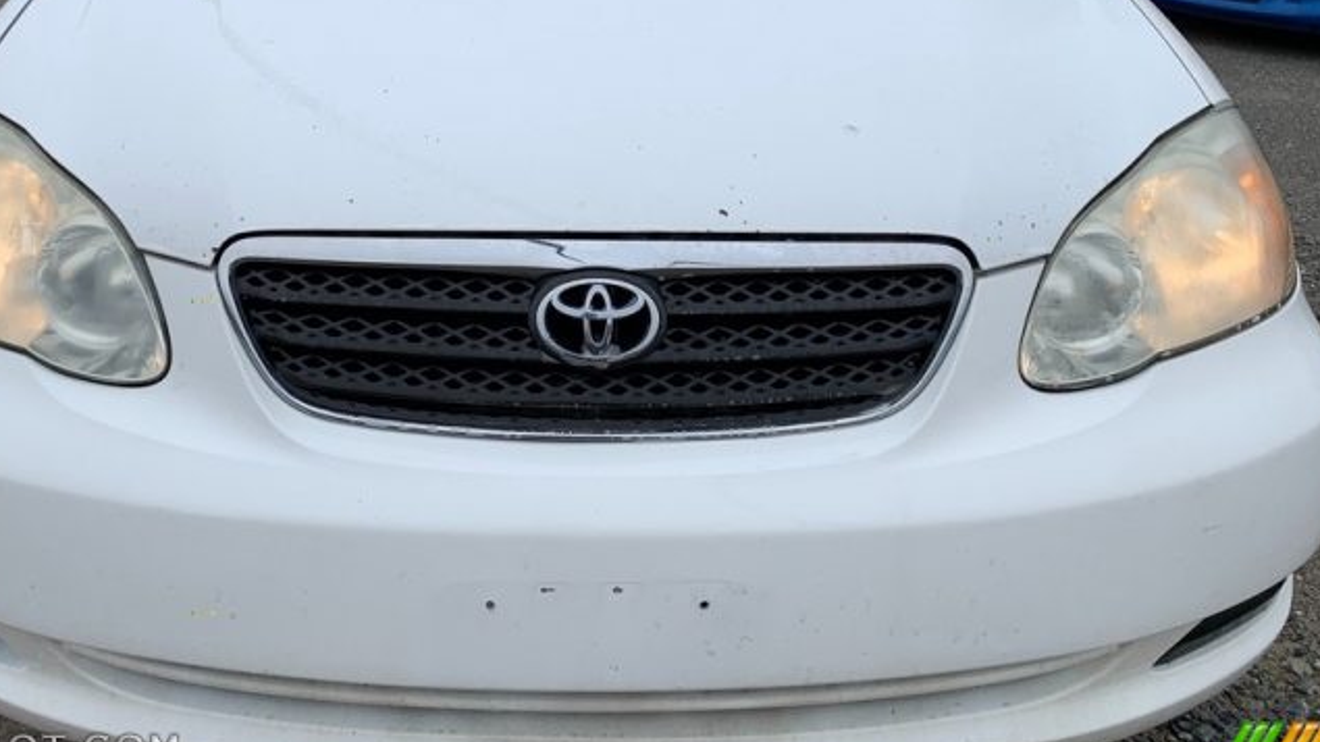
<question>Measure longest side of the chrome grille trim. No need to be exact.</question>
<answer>about 0.8m</answer>
